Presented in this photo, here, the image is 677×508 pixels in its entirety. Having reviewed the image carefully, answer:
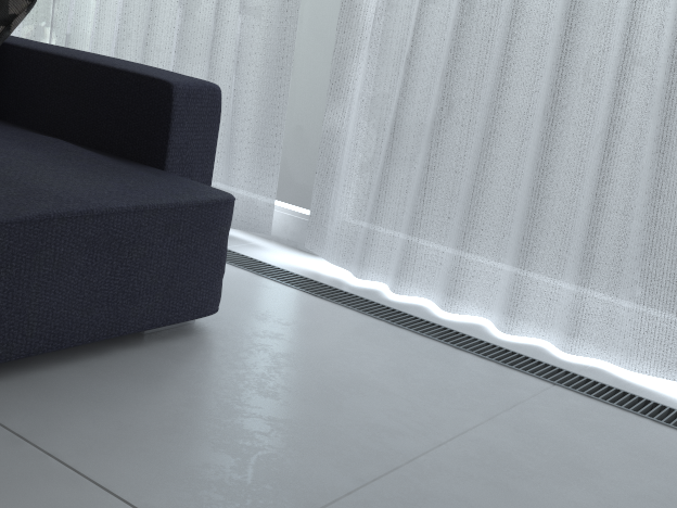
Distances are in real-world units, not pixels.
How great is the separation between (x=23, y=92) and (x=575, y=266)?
1454 mm

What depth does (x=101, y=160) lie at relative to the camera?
2052 mm

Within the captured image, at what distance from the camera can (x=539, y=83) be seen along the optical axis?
230cm

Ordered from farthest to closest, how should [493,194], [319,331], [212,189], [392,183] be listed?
[392,183] → [493,194] → [319,331] → [212,189]

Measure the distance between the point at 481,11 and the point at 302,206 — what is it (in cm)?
87

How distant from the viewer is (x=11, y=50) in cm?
246

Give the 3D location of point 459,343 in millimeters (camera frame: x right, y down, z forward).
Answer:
(279, 205, 2253)

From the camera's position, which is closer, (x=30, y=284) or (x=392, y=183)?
(x=30, y=284)

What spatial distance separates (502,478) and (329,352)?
55cm

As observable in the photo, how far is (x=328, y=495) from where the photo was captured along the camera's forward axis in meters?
1.46

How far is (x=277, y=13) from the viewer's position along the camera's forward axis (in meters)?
2.77

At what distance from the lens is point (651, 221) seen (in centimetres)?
212

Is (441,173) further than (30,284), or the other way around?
(441,173)

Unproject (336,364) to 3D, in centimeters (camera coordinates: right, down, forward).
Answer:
(0, 22, 200)

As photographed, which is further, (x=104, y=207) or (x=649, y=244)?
(x=649, y=244)

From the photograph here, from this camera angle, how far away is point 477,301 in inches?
96.2

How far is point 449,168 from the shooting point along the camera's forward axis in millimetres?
2433

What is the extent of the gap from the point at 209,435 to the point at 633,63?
4.09 feet

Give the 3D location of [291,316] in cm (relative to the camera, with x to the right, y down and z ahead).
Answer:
(-11, 14, 225)

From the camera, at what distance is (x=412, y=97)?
2.47 metres

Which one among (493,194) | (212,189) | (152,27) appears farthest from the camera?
(152,27)

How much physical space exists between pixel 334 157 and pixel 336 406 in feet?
3.32

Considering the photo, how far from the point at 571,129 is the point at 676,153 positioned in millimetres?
250
